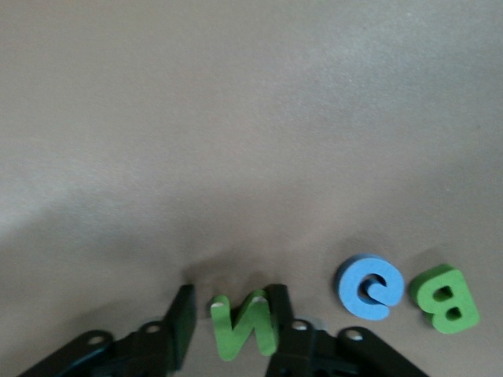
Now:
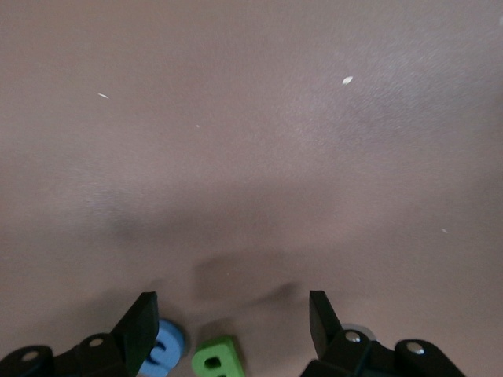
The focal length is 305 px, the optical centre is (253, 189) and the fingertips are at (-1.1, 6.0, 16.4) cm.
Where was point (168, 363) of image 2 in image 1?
[389, 301]
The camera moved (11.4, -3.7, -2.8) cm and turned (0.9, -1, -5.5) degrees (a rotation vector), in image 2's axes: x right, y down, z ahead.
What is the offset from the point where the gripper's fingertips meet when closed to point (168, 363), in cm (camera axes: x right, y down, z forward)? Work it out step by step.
In image 1: (389, 301)
Lens distortion: small
Corrected for the turn = (389, 301) rotated by (-0.9, 1, 5.5) degrees = (385, 320)
Disparity in x = 385 - 168 = 217 px
Pixels from centre = 385 - 253 = 132 px
Depth = (focal length × move right - pixels from centre × move ahead) / disparity = (305 × 11.4 - 132 × (-2.8)) / 217 = (3477 - (-369.6)) / 217 = 3846.6 / 217 = 17.7 cm
Right of the camera = (x - centre x) × depth / focal length = (168 - 253) × 17.7 / 305 = -4.9 cm
Down from the camera = (y - centre y) × depth / focal length = (363 - 189) × 17.7 / 305 = 10.1 cm
Offset = (right, down, depth) - fingertips = (-4.9, 10.1, 17.7) - (-1.1, 6.0, 16.4) = (-3.8, 4.1, 1.3) cm
Would closing now pinch that exact spot? no
